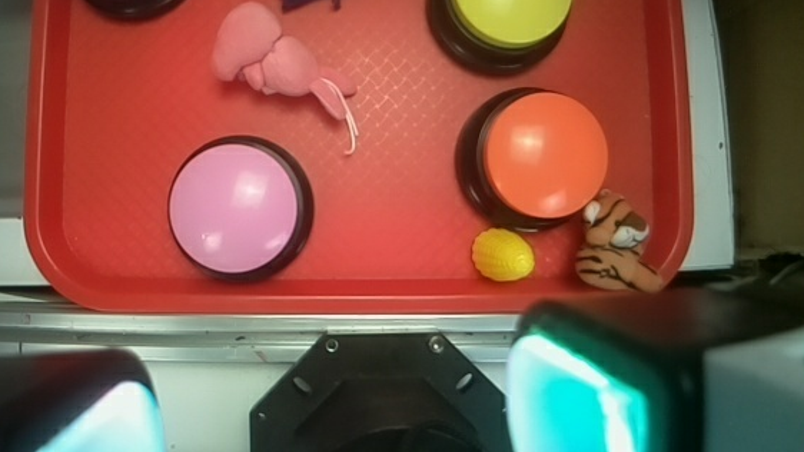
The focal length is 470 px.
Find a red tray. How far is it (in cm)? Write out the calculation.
Pixel: (126, 96)
Edge pixels: (30, 85), (685, 85)
Size in the image = 685 - 30 = 655 px
True size ~ 40.0 cm
Distance = focal length * true size / size in the image = 470 * 40.0 / 655 = 28.7 cm
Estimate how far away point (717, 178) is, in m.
0.297
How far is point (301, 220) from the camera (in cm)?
26.6
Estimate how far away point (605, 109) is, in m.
0.292
